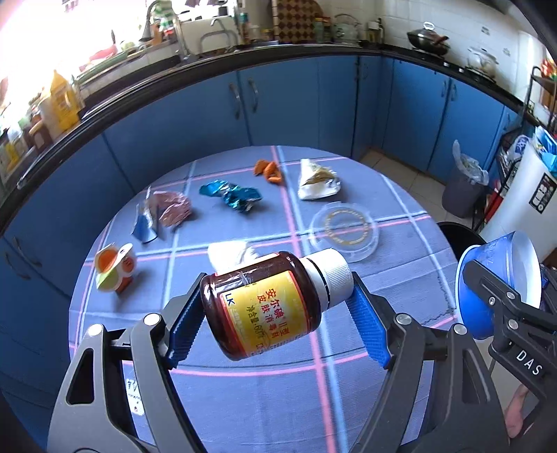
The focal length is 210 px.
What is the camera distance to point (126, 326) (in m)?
0.195

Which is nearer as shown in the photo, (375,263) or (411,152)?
(375,263)

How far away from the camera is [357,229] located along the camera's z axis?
25.9 cm

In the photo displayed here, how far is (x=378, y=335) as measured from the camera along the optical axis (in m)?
0.069

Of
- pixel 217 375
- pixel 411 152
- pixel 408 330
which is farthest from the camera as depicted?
pixel 411 152

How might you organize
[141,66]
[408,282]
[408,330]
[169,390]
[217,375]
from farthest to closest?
1. [141,66]
2. [408,282]
3. [217,375]
4. [408,330]
5. [169,390]

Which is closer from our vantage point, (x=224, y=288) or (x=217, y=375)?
(x=224, y=288)

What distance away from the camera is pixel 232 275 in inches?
3.44

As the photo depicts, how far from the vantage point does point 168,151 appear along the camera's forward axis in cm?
45.2

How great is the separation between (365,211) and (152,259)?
0.299 metres

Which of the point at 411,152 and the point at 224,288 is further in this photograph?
the point at 411,152

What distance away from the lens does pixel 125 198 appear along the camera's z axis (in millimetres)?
419

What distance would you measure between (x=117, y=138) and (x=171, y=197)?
0.230 m

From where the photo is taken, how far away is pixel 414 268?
0.701 ft

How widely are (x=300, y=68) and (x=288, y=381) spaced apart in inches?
31.71

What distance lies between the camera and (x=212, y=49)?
2.286ft

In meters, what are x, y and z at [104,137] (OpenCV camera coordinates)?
(-0.361, -0.181, 0.312)

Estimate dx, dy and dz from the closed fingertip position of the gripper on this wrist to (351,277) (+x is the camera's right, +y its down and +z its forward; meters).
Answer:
(0.036, -0.009, -0.033)

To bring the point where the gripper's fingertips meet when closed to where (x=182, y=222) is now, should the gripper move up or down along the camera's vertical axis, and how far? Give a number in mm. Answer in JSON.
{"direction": "up", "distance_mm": 38}

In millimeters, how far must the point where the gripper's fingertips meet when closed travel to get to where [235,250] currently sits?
103

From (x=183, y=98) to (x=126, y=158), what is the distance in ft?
0.621

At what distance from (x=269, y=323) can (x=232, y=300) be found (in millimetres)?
17

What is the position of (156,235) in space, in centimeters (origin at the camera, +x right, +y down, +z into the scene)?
(-17.9, 1.6, 28.3)

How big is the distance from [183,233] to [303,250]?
166mm

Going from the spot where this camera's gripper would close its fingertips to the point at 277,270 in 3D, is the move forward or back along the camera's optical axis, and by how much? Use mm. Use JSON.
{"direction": "back", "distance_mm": 43}

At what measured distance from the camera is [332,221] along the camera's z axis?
0.891 ft

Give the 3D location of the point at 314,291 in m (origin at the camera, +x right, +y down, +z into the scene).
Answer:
(0.015, 0.028, 0.087)
